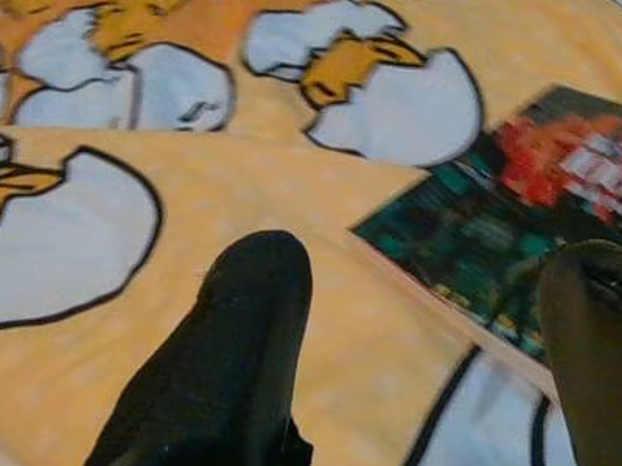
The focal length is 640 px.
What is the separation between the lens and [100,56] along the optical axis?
1.791 feet

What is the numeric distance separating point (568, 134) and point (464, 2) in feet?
0.599

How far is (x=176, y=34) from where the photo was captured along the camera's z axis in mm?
543

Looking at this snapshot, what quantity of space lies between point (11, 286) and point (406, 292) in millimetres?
210

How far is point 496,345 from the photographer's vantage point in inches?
10.89

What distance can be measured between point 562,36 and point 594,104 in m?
0.084

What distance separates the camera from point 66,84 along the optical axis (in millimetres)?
519

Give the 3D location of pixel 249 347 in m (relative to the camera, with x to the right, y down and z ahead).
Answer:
(-0.007, 0.013, 0.074)

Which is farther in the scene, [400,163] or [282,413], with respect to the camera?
[400,163]

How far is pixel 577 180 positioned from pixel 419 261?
10.8cm

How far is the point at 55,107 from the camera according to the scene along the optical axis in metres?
0.494

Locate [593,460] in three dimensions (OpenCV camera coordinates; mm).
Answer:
(38, 30, 81)

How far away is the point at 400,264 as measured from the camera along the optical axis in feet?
1.037

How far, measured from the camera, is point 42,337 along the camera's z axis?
12.84 inches

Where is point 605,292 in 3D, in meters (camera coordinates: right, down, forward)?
(0.038, 0.008, 0.079)

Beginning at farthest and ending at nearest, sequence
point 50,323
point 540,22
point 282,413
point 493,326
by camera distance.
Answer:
point 540,22 > point 50,323 > point 493,326 > point 282,413

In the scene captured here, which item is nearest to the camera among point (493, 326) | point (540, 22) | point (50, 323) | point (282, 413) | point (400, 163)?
point (282, 413)

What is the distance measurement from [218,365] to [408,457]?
18.9 centimetres

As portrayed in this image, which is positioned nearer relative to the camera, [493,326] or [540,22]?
[493,326]

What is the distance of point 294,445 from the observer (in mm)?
85

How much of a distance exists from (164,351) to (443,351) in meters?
0.218

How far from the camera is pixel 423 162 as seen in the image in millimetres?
383
